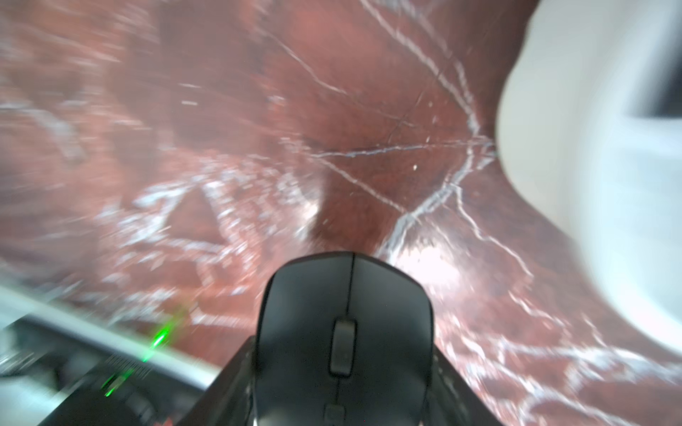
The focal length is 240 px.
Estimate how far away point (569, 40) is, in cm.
8.5
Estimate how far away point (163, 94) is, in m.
0.118
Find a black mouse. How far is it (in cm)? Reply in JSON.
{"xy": [344, 354], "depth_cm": 7.1}
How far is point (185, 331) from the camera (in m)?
0.171
